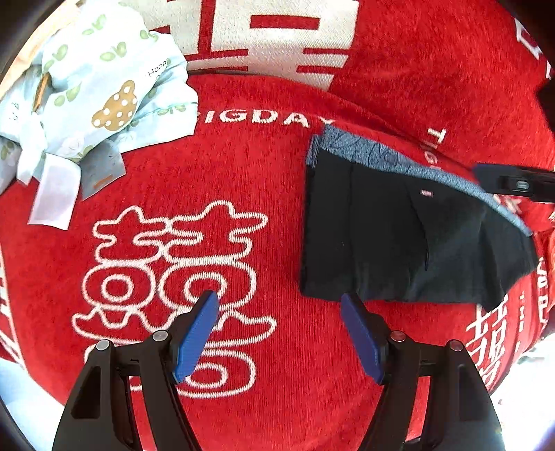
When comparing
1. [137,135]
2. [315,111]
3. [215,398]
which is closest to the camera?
[215,398]

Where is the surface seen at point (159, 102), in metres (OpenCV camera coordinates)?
(-0.135, -0.150, 0.179)

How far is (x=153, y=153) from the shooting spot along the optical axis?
19.0 cm

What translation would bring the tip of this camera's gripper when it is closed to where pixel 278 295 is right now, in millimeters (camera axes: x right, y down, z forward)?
(0, 17, 49)

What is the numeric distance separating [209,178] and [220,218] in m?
0.044

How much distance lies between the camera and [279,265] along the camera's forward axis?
0.187 metres

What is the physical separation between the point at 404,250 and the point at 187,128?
265 millimetres

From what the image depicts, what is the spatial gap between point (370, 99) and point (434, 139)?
135mm

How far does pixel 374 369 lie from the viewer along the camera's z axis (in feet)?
0.214

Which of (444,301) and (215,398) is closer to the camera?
(215,398)

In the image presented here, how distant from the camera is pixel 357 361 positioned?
0.177m

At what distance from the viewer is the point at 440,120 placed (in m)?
0.228

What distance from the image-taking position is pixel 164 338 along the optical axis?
0.071m

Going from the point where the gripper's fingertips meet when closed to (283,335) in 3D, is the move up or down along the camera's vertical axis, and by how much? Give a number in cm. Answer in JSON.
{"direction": "down", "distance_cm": 5.2}

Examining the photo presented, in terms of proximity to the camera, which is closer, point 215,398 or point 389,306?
point 215,398

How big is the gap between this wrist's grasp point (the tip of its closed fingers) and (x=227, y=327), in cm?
6.6

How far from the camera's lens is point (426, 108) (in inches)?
8.76

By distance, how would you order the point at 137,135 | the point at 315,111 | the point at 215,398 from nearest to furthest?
the point at 215,398 → the point at 137,135 → the point at 315,111

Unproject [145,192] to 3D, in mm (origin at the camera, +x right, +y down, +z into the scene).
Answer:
(-129, -42, 176)

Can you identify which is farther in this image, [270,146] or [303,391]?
[270,146]

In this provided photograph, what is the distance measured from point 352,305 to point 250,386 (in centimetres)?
12.4

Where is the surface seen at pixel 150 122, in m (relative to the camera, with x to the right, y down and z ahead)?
(-0.144, -0.126, 0.183)

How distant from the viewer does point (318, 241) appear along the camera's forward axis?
0.174m

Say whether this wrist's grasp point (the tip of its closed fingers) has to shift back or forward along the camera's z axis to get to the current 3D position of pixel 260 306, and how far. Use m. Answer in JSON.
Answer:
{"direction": "forward", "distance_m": 0.042}

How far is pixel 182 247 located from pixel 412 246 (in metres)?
0.219

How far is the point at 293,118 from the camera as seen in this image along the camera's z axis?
24.1cm

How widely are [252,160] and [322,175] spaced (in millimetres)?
73
